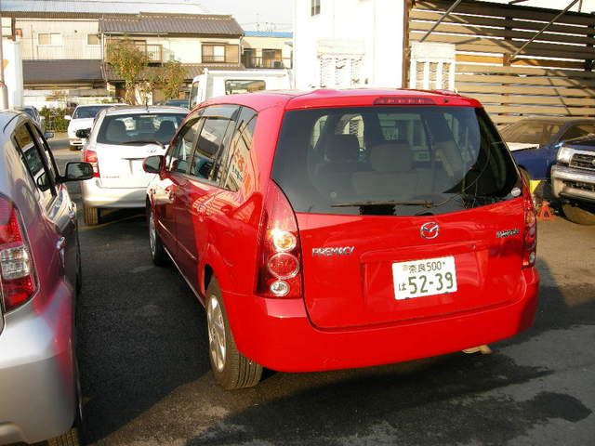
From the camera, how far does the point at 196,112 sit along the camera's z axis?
4.97 m

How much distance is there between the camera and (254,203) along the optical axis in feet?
10.2

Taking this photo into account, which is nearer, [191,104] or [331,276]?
[331,276]

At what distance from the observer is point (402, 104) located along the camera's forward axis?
332 cm

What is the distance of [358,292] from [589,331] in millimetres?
2388

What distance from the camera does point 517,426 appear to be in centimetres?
321

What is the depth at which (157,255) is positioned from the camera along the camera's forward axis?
6383mm

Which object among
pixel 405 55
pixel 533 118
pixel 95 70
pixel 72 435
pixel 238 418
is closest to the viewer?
pixel 72 435

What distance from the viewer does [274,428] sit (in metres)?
3.19

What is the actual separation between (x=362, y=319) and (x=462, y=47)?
1261 centimetres

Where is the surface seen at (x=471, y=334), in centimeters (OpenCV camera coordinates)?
(90, 57, 328)

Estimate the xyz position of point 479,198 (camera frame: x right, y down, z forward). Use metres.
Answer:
(0.95, -0.13, 3.32)

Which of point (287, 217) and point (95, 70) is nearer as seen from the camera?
point (287, 217)

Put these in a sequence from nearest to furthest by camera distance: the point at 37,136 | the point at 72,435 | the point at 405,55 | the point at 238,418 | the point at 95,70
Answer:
the point at 72,435 → the point at 238,418 → the point at 37,136 → the point at 405,55 → the point at 95,70

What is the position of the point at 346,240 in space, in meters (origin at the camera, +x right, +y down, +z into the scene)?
(0.23, 0.08, 3.01)

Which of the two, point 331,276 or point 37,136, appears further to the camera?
point 37,136

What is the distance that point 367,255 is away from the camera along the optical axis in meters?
3.05

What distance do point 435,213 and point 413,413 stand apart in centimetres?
107

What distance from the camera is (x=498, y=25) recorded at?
48.4ft

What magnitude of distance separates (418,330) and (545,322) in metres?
2.02

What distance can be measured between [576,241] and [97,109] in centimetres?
1886

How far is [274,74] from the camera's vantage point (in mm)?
14703

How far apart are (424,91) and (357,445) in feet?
6.42
